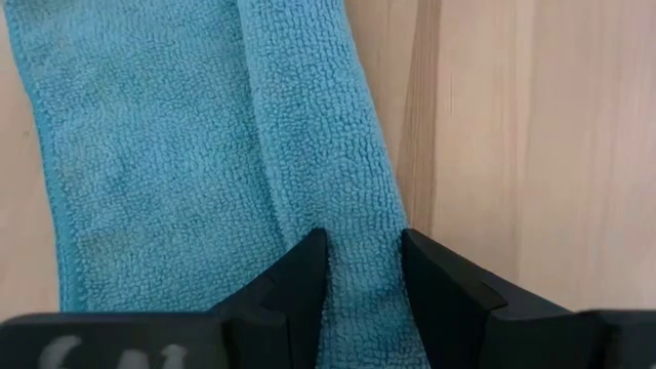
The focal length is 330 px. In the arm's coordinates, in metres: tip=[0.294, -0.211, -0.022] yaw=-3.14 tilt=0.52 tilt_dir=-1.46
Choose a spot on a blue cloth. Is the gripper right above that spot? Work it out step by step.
Blue cloth: at (212, 148)
Going straight down, the gripper lands at: (361, 245)
Error right in the picture ≈ -0.057 m
Error up in the picture ≈ 0.038 m
Picture right, in the arm's axes = (cos(yaw), sin(yaw)) = (cos(-3.14), sin(-3.14)) = (-1.000, -0.002)
Picture up, in the arm's axes = (-sin(yaw), cos(yaw)) = (0.002, -1.000)
Move = error right * picture right + error up * picture up = -0.057 * (-1.000, -0.002) + 0.038 * (0.002, -1.000) = (0.057, -0.038) m
Goal = tip + move = (0.294, -0.211) + (0.057, -0.038) = (0.351, -0.249) m
Length of the move = sqrt(0.057^2 + (-0.038)^2) = 0.069 m
Lined up (within 0.02 m)? 0.069 >= 0.02, so no
